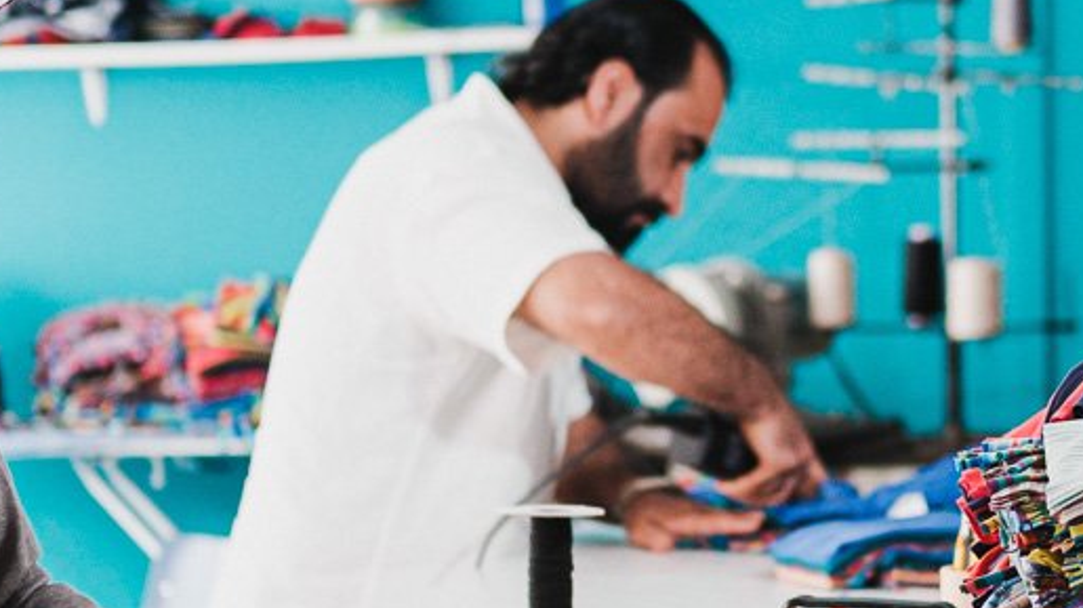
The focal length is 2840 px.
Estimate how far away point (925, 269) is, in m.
5.957
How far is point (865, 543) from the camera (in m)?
4.180
